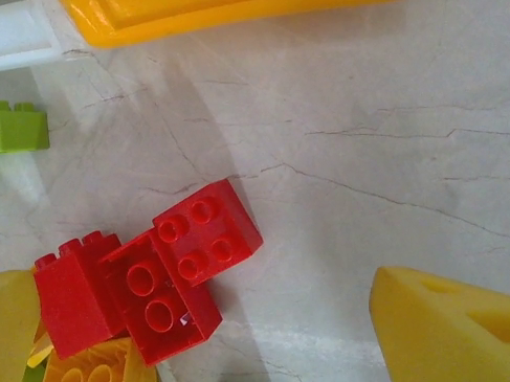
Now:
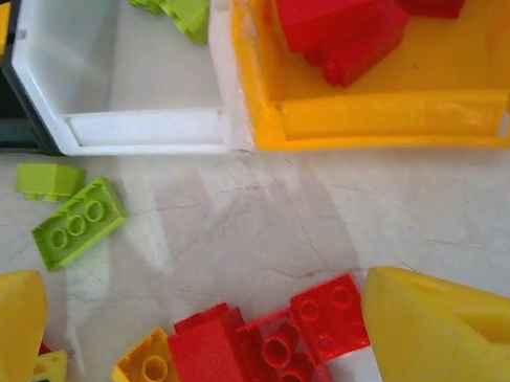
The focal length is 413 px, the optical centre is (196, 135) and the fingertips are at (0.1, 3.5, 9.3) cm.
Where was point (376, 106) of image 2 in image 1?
out of view
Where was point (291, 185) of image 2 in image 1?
[157, 88]
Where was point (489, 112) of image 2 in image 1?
out of view
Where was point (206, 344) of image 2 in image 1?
[65, 278]
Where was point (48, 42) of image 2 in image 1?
out of view
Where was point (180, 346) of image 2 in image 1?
[43, 283]
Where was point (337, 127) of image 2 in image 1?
[172, 1]
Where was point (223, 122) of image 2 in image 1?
[39, 18]
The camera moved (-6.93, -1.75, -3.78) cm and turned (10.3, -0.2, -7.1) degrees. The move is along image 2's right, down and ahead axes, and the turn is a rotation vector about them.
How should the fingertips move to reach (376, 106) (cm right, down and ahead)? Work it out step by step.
Match in image 1: out of view, so can't triangulate
Depth ≈ 17.9 cm
Right of the camera = (x - centre x) · depth / focal length = (376 - 196) · 17.9 / 413 = 7.8 cm
Down from the camera = (y - centre y) · depth / focal length = (106 - 135) · 17.9 / 413 = -1.3 cm
Offset = (right, down, depth) - fingertips = (7.8, -1.3, 17.9) - (0.1, 3.5, 9.3) = (7.7, -4.8, 8.6) cm
Between the fingers? no
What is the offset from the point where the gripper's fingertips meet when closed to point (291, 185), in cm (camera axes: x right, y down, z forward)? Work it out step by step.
Match in image 1: (157, 88)
Lens distortion: small
Without the rotation = (157, 88) rotated by (-10.3, 0.2, 7.1) degrees = (160, 158)
Shift in x = 160 - 291 = -131 px
Pixels from centre = 160 - 196 = -36 px
Depth = (focal length · move right - pixels from centre · move ahead) / shift = (413 · (-6.93) - (-36) · (-3.78)) / (-131) = (-2862.09 - 136.08) / (-131) = -2998.17 / (-131) = 22.9 cm
Right of the camera = (x - centre x) · depth / focal length = (291 - 196) · 22.9 / 413 = 5.3 cm
Down from the camera = (y - centre y) · depth / focal length = (185 - 135) · 22.9 / 413 = 2.8 cm
Offset = (right, down, depth) - fingertips = (5.3, 2.8, 22.9) - (0.1, 3.5, 9.3) = (5.2, -0.7, 13.6) cm
Between the fingers? no
